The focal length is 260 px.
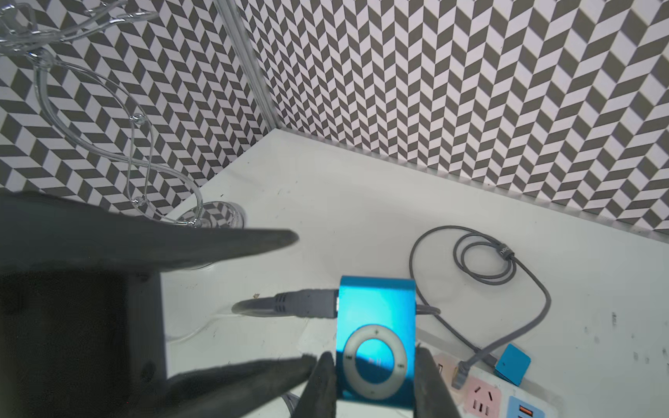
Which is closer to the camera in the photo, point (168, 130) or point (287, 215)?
point (287, 215)

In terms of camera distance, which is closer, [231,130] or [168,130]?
[168,130]

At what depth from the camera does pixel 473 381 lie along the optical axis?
0.924 ft

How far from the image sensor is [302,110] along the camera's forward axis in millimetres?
690

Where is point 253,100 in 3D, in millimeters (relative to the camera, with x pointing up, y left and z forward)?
(276, 216, 739)

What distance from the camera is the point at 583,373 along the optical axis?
0.949 feet

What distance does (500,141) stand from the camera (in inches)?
16.54

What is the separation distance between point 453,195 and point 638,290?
0.978 ft

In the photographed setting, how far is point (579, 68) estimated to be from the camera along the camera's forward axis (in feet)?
1.00

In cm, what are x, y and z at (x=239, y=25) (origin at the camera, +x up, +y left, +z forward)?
(39.3, 21.4, 62.8)

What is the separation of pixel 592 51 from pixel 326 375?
1.440 ft

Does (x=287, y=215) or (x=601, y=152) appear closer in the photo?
(x=601, y=152)

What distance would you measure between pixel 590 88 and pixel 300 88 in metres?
0.54

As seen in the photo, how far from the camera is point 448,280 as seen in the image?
1.305 feet

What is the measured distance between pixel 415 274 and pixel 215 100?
601mm

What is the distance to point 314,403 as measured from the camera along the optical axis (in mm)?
66

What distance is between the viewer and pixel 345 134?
630 millimetres
